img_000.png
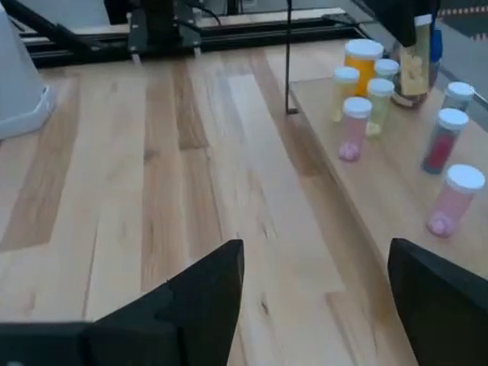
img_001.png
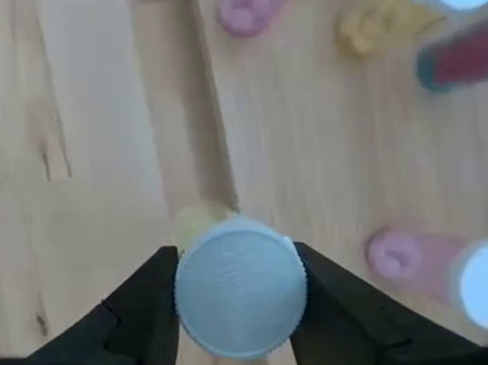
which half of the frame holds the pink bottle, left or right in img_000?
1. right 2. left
1
